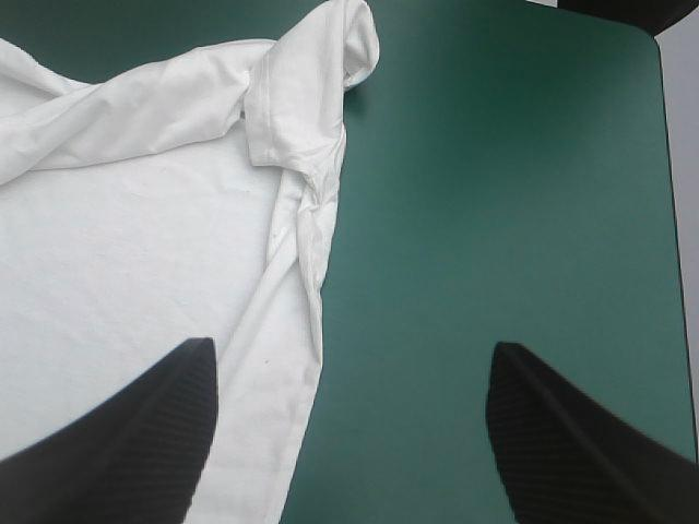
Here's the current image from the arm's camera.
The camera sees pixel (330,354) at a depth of 16.3 in.
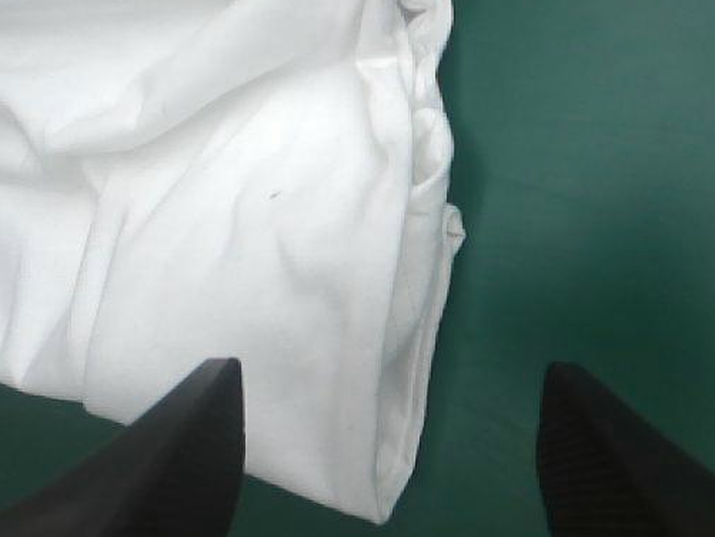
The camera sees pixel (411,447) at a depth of 8.5 in.
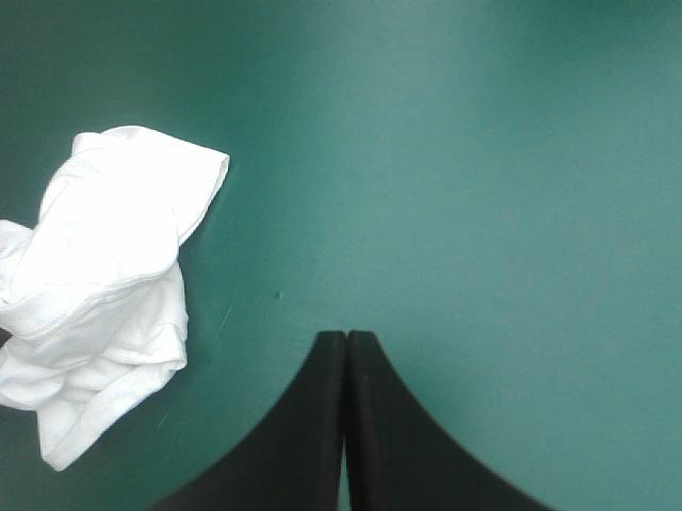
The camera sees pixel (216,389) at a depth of 14.2 in.
